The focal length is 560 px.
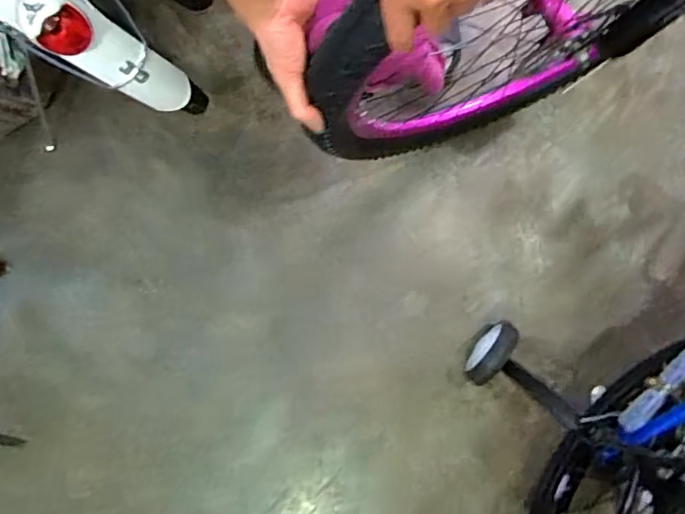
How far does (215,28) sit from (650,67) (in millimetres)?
794

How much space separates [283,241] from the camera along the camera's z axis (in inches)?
38.45

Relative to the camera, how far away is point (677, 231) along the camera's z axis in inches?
37.61

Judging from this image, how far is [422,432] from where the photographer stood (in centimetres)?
96.2

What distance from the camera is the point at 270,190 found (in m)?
0.997

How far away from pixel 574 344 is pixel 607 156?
1.098ft

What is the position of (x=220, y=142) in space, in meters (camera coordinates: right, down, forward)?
(-0.222, -0.212, 1.022)

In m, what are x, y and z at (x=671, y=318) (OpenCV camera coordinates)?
(0.548, 0.100, 0.938)

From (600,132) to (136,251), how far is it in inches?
33.61

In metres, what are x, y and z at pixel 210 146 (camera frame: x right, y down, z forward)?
(-0.240, -0.204, 1.024)

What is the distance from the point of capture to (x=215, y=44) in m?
1.009

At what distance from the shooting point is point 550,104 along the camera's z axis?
974 mm

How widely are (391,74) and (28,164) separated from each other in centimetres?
75.7

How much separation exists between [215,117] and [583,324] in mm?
741

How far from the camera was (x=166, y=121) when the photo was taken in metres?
1.021

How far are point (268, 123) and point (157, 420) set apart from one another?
0.534 m

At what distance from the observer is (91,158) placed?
1.045 metres

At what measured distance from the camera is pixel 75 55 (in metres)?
0.520
